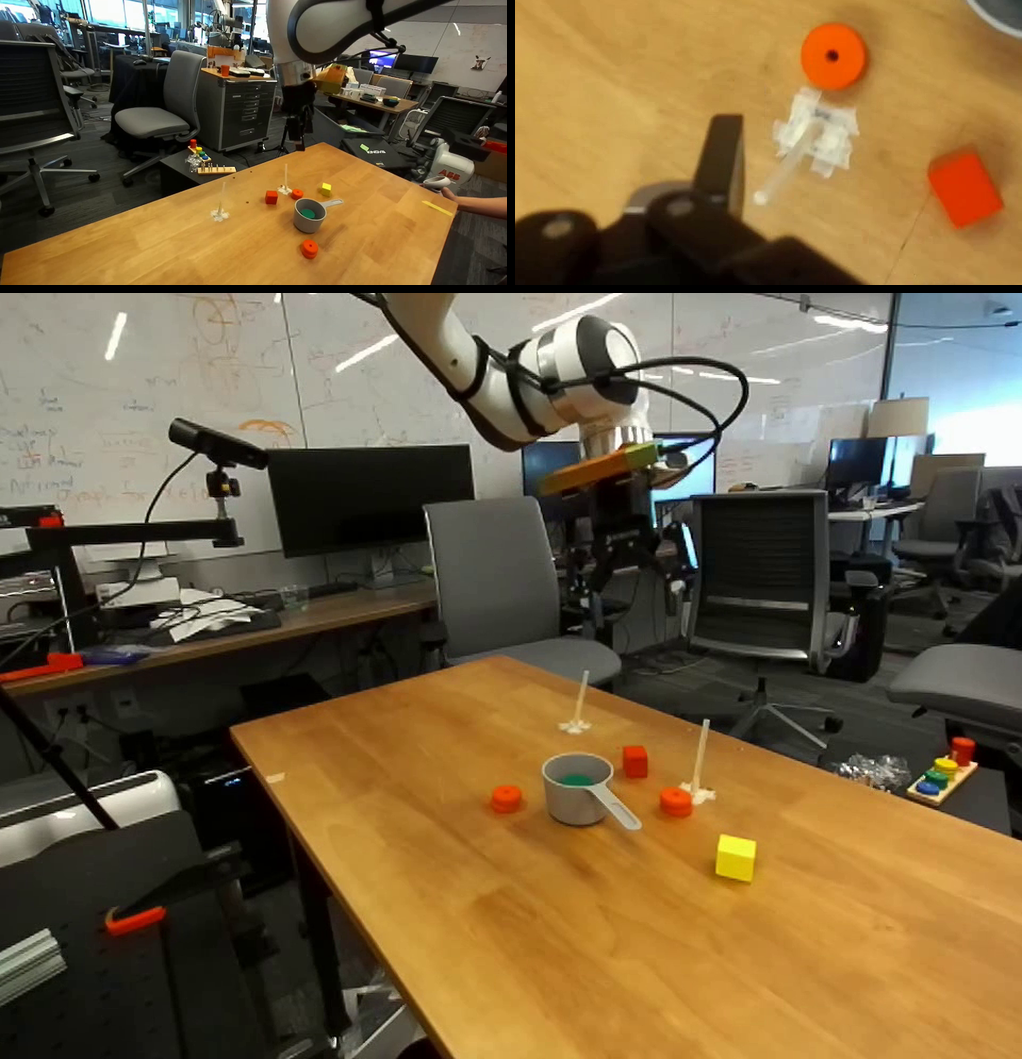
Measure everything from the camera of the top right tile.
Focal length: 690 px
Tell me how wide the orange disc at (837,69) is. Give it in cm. 3.8
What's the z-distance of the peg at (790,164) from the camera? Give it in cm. 34.3
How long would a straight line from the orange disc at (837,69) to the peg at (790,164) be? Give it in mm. 62
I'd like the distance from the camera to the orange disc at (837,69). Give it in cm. 37.5
